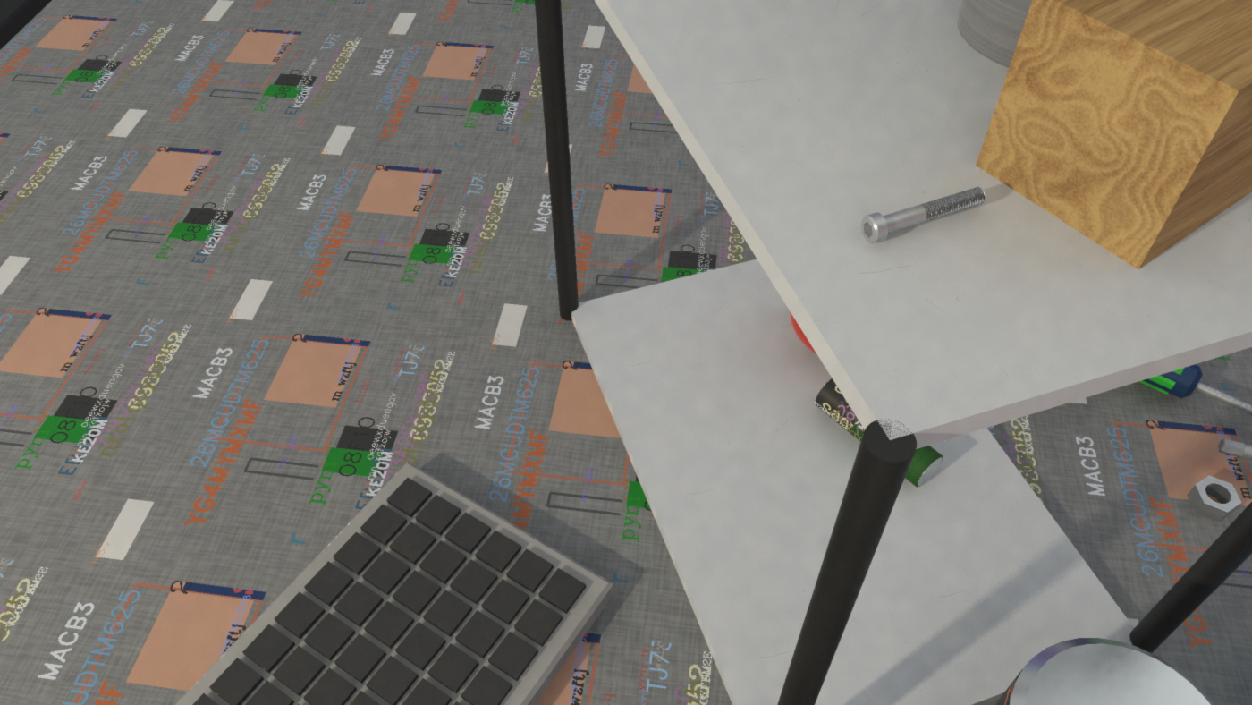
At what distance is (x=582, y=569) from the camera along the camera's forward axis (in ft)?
1.49

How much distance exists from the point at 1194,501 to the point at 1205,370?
10.1cm

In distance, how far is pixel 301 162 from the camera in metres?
0.68

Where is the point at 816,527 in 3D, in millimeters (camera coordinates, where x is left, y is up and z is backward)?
(-96, -88, -476)

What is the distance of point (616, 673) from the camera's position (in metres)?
0.43

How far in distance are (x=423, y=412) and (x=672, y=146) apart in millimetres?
287

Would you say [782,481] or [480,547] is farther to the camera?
[782,481]

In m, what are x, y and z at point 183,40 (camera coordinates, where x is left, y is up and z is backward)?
(0.370, 0.261, -0.791)

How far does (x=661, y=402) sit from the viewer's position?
52.9 centimetres

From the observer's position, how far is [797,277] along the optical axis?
0.25m

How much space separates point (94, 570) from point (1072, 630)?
1.556 ft

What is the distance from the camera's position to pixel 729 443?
51.0cm

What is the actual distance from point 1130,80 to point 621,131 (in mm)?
506

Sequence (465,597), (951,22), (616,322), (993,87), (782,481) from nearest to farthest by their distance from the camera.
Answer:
(993,87), (951,22), (465,597), (782,481), (616,322)

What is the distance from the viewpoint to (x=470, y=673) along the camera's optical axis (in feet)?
1.38

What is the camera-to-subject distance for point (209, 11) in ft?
2.70

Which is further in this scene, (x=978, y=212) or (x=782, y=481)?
(x=782, y=481)

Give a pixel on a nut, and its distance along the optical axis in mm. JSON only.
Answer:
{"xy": [1216, 491], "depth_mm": 493}
